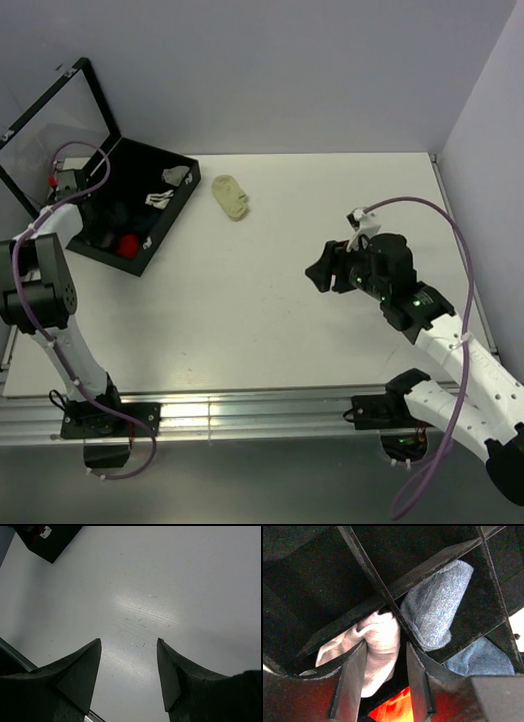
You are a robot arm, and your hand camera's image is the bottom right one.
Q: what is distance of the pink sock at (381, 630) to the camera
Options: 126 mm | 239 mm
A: 126 mm
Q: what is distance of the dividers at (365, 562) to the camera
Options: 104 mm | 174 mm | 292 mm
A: 104 mm
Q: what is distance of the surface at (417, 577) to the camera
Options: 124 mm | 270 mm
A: 124 mm
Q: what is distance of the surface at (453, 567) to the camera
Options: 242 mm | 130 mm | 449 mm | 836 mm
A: 130 mm
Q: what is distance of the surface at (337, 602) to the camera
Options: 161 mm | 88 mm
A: 161 mm
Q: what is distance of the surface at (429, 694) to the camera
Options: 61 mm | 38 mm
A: 61 mm
